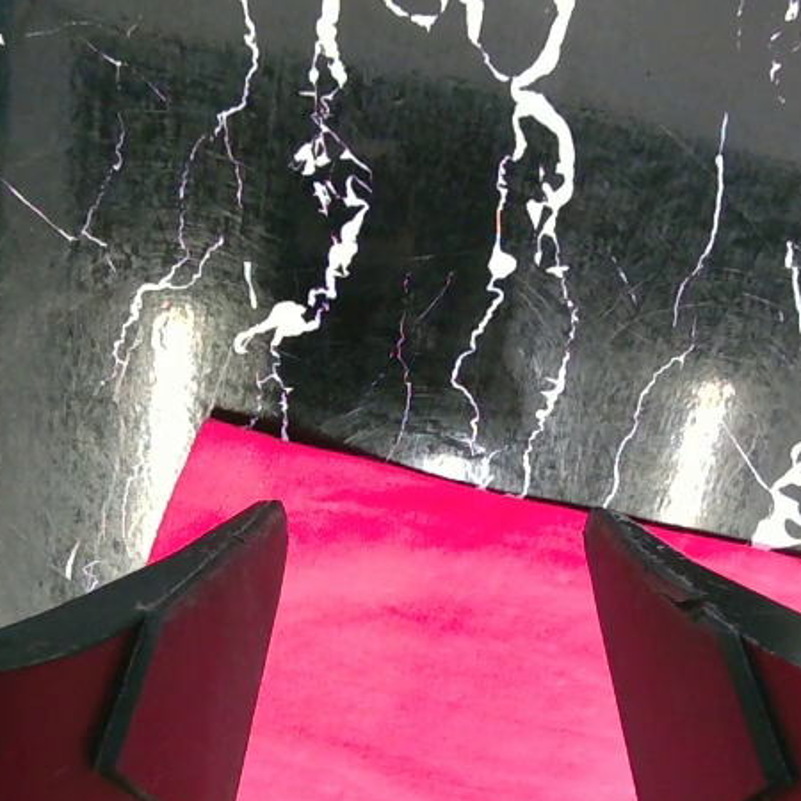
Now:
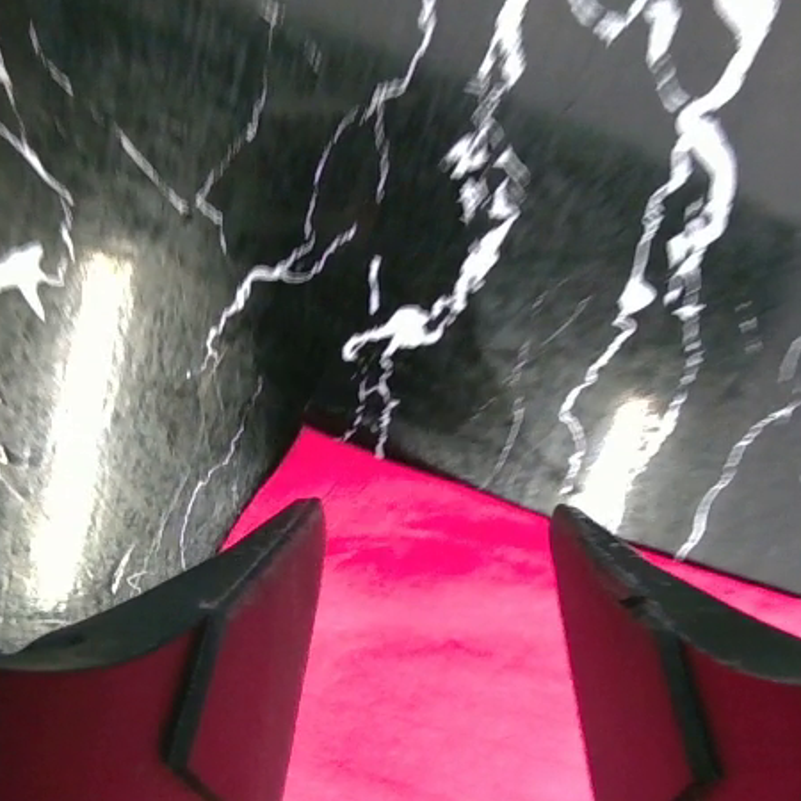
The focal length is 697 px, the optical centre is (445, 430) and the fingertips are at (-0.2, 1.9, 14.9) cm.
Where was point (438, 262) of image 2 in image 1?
[305, 256]
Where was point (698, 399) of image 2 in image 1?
[587, 354]
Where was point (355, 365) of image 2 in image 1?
[246, 358]
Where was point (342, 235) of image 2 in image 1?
[213, 243]
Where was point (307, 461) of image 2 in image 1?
[219, 449]
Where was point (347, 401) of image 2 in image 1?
[247, 391]
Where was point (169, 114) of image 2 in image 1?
[46, 161]
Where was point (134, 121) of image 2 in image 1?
[18, 172]
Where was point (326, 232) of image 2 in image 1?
[198, 242]
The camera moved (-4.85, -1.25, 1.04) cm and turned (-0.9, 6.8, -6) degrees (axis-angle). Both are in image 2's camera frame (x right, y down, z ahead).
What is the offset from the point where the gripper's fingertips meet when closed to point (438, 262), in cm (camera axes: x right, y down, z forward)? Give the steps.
In image 1: (305, 256)
Lens distortion: small
Without the rotation = (305, 256) rotated by (0.9, -6.8, 6) degrees = (236, 220)
Shift in x = 236 - 438 = -202 px
Pixels from centre = 236 - 445 = -209 px
Depth = (focal length * move right - pixels from centre * move ahead) / shift = (697 * (-4.85) - (-209) * 1.04) / (-202) = (-3380.45 - (-217.36)) / (-202) = -3163.09 / (-202) = 15.7 cm
Right of the camera = (x - centre x) * depth / focal length = (438 - 445) * 15.7 / 697 = -0.2 cm
Down from the camera = (y - centre y) * depth / focal length = (262 - 430) * 15.7 / 697 = -3.8 cm
Offset = (right, down, depth) - fingertips = (-0.2, -3.8, 15.7) - (-0.2, 1.9, 14.9) = (0.0, -5.7, 0.8) cm
Is that point where the fingertips would close? no
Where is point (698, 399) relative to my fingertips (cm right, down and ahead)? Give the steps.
In image 1: (587, 354)
Lens distortion: small
Without the rotation = (587, 354) rotated by (0.9, -6.8, 6) degrees = (510, 355)
Shift in x = 510 - 698 = -188 px
Pixels from centre = 510 - 445 = 65 px
Depth = (focal length * move right - pixels from centre * move ahead) / shift = (697 * (-4.85) - 65 * 1.04) / (-188) = (-3380.45 - 67.6) / (-188) = -3448.05 / (-188) = 18.3 cm
Right of the camera = (x - centre x) * depth / focal length = (698 - 445) * 18.3 / 697 = 6.6 cm
Down from the camera = (y - centre y) * depth / focal length = (399 - 430) * 18.3 / 697 = -0.8 cm
Offset = (right, down, depth) - fingertips = (6.6, -0.8, 18.3) - (-0.2, 1.9, 14.9) = (6.8, -2.7, 3.4) cm
Is that point where the fingertips would close? no
